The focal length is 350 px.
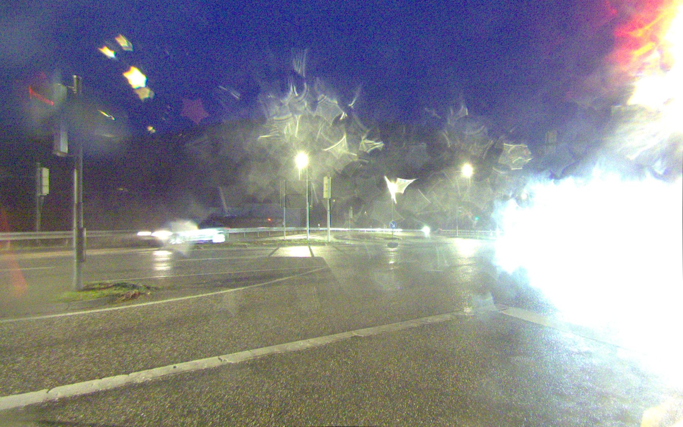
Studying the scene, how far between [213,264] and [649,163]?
63.1 feet

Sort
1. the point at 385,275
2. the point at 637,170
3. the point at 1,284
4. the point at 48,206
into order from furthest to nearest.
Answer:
the point at 48,206, the point at 637,170, the point at 385,275, the point at 1,284

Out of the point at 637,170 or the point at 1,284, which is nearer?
the point at 1,284

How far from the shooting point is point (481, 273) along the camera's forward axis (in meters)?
9.06

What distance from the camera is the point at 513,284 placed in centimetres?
771

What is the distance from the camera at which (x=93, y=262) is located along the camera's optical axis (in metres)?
9.88

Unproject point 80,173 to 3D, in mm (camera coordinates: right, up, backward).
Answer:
(-4629, 718, -6148)

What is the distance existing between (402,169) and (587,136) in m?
11.0

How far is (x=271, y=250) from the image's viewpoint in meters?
13.6

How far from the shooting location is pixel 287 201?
64.3 ft

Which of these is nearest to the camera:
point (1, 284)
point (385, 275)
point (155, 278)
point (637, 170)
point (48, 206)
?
point (1, 284)

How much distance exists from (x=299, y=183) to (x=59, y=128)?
1394 centimetres

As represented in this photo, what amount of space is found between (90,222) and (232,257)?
15.1m

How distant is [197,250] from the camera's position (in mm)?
13122

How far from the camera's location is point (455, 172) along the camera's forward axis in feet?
114

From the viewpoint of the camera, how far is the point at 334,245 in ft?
51.6

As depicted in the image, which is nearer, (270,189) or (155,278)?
(155,278)

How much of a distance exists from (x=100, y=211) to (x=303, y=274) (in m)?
18.8

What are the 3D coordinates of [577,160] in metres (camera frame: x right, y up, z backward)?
(11.97, 2.74, -17.93)

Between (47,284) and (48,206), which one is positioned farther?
(48,206)

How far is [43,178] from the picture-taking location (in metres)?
15.8

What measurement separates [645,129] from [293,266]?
17398 millimetres

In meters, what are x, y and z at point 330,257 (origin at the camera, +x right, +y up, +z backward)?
(-0.44, -1.31, -11.46)
